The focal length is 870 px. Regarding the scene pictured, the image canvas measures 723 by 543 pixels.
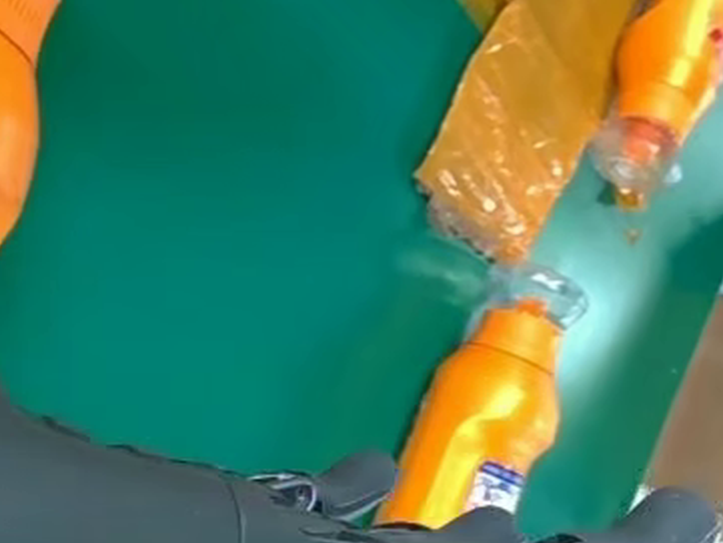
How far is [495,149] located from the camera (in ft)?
1.623

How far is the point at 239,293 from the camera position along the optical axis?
0.395m

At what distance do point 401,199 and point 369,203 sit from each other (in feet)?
0.081

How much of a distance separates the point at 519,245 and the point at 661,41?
6.30 inches

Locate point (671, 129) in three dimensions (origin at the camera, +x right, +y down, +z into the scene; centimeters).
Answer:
(20.1, -9.3, 53.9)

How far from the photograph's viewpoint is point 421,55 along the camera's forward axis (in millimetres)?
450

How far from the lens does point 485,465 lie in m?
0.463

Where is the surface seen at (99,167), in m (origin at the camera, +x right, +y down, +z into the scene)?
(-0.094, -0.038, 0.339)

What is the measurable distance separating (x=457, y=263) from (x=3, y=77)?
0.309 meters

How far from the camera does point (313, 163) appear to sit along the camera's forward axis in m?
0.412

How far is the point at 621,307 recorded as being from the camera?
66.0 centimetres

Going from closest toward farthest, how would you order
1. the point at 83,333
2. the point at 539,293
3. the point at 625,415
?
the point at 83,333, the point at 539,293, the point at 625,415

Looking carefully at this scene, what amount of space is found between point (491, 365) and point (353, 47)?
0.183 metres

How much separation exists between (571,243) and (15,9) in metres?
0.425

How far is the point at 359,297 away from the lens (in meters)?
0.450

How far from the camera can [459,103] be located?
0.468 m

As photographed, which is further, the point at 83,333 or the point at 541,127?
the point at 541,127

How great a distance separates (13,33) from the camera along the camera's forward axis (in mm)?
238

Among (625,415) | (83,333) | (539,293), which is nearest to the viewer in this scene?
(83,333)

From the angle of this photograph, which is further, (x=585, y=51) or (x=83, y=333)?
(x=585, y=51)

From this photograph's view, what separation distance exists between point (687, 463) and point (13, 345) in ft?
2.064

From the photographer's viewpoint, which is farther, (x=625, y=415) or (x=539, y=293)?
(x=625, y=415)

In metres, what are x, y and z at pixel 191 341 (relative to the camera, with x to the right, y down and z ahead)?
(-0.070, 0.030, 0.382)
